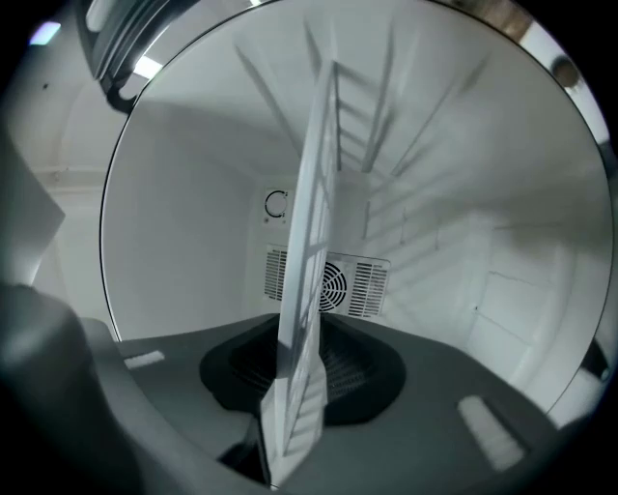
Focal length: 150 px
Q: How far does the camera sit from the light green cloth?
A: No light green cloth visible
